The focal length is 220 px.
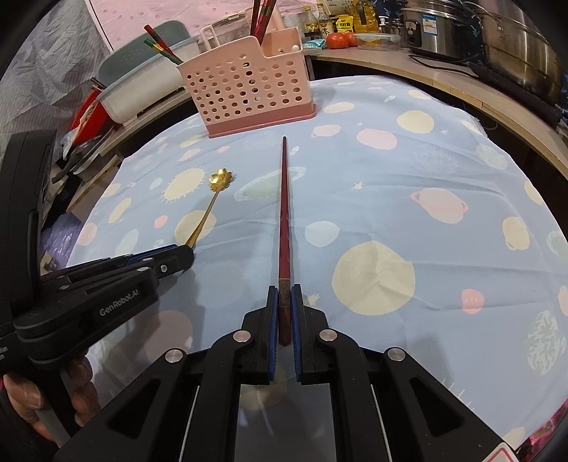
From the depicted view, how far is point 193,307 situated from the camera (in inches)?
5.79

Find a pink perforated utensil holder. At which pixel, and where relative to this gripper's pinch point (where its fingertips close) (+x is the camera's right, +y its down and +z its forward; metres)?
(245, 89), offset (-0.059, -0.250, 0.128)

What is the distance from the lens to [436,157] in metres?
0.180

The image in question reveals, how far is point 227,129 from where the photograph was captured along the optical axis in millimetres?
318

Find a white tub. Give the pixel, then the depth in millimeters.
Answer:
(142,89), 486 millimeters

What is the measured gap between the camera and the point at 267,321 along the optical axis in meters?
0.088

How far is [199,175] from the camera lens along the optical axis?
0.259m

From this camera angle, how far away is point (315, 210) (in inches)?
6.82

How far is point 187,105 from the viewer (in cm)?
55.3

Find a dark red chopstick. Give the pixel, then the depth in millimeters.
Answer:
(284, 213), 170 millimeters

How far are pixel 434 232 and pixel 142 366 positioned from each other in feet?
0.799

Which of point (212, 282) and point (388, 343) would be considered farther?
point (212, 282)

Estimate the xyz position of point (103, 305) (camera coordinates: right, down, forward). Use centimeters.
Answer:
(-7.6, 2.8, 6.5)

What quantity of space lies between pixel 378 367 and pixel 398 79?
565 mm

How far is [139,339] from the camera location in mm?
139

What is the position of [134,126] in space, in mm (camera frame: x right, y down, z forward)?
(-461, -343, 489)

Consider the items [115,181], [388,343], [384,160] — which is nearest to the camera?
[388,343]

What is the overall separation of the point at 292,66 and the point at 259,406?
0.351 metres

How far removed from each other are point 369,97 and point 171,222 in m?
0.349

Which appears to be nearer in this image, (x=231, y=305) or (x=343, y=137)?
(x=231, y=305)
